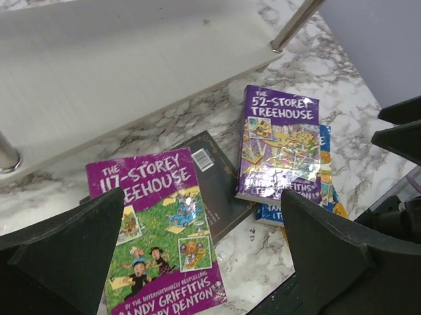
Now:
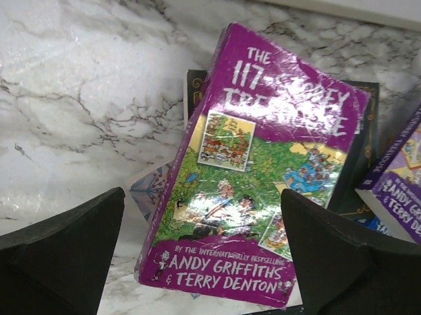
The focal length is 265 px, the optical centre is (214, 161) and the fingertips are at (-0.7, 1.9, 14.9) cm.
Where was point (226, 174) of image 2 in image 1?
[131, 243]
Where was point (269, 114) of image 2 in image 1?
[137, 195]
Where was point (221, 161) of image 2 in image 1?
[124, 238]
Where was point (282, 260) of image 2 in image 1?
[204, 271]
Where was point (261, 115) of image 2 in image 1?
[132, 198]
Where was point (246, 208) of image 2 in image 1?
[157, 254]
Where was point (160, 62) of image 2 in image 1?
[64, 206]
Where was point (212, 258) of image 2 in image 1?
[155, 298]
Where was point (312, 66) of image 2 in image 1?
[146, 155]
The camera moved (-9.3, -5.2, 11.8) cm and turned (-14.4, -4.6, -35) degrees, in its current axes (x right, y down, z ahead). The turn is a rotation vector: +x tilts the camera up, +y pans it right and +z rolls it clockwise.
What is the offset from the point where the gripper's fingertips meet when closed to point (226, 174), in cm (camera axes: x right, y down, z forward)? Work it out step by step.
Match in image 1: (131, 243)
Lens distortion: small
With the camera's turn undone = (131, 243) rotated by (14.4, 4.6, 35) degrees = (143, 124)
Parallax in x = 143 - 226 = -83 px
Pixels from centre = 143 - 214 = -71 px
Depth = (focal length * move right - pixels from centre * move ahead) / parallax = (265 * (-9.3) - (-71) * 11.8) / (-83) = (-2464.5 - (-837.8)) / (-83) = -1626.7 / (-83) = 19.6 cm
Right of the camera = (x - centre x) * depth / focal length = (226 - 214) * 19.6 / 265 = 0.9 cm
Down from the camera = (y - centre y) * depth / focal length = (174 - 161) * 19.6 / 265 = 1.0 cm
Offset = (right, down, depth) - fingertips = (0.9, 1.0, 19.6) - (-0.7, 1.9, 14.9) = (1.6, -0.9, 4.7) cm
Would closing now pinch that exact spot? no
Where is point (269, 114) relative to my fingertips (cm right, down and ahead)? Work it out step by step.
Match in image 1: (137, 195)
Lens distortion: small
With the camera's turn undone = (137, 195) rotated by (14.4, 4.6, 35) degrees = (171, 88)
Parallax in x = 171 - 269 = -98 px
Pixels from centre = 171 - 214 = -43 px
Depth = (focal length * move right - pixels from centre * move ahead) / parallax = (265 * (-9.3) - (-43) * 11.8) / (-98) = (-2464.5 - (-507.4)) / (-98) = -1957.1 / (-98) = 20.0 cm
Right of the camera = (x - centre x) * depth / focal length = (269 - 214) * 20.0 / 265 = 4.2 cm
Down from the camera = (y - centre y) * depth / focal length = (114 - 161) * 20.0 / 265 = -3.5 cm
Offset = (right, down, depth) - fingertips = (4.2, -3.5, 20.0) - (-0.7, 1.9, 14.9) = (4.9, -5.4, 5.1) cm
Would closing now pinch that exact spot? no
